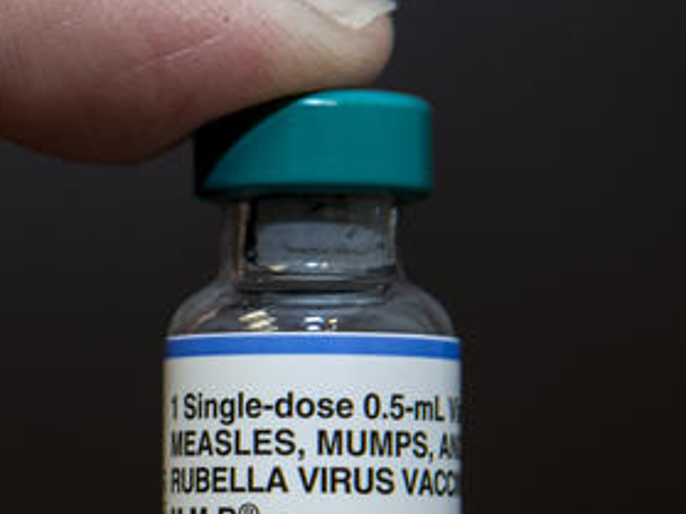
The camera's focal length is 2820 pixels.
**Question:** Roughly how long would you say the teal vial cap at pixel (x=318, y=146) is?
**Answer:** 1.3 cm

**Question:** i need the depth for the vaccine vial at pixel (x=311, y=456)
**Answer:** 15.3 cm

